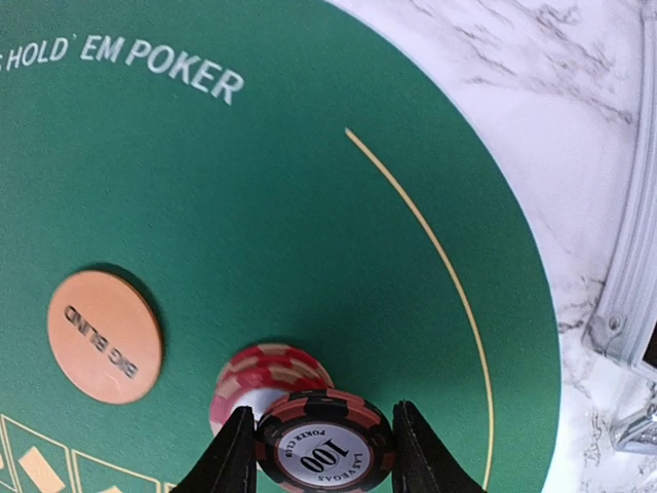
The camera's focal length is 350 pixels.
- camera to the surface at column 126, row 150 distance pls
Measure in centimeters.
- Its depth is about 10.6 cm.
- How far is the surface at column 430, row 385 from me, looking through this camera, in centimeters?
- I'd say 11.4 cm.
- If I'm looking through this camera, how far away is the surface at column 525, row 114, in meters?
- Somewhere near 0.116 m.
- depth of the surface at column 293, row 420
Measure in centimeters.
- Roughly 8.2 cm.
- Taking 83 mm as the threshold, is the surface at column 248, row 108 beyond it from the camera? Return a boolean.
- true
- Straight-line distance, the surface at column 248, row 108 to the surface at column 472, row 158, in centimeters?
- About 7.8 cm apart.
